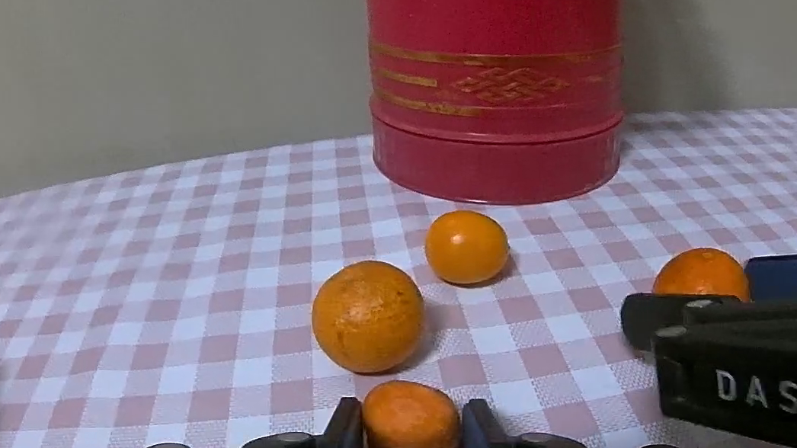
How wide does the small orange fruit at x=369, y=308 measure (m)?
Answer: 0.037 m wide.
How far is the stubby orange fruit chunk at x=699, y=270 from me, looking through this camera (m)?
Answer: 0.182 m from the camera.
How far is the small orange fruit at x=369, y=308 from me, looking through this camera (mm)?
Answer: Looks like 180 mm.
